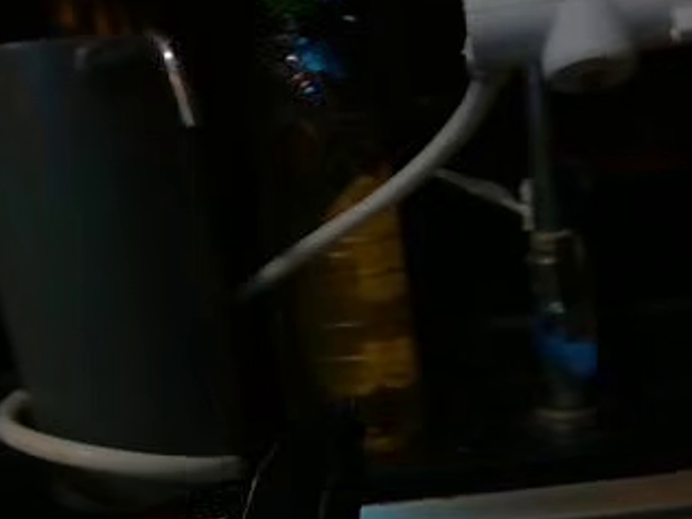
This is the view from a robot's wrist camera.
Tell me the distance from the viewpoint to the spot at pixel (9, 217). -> About 46.3 cm
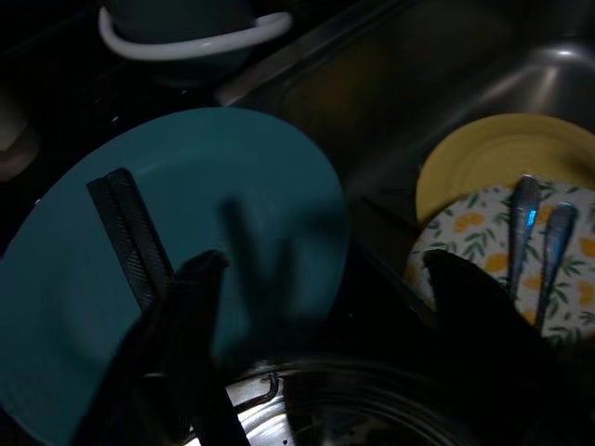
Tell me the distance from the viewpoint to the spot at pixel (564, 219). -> About 28.4 cm
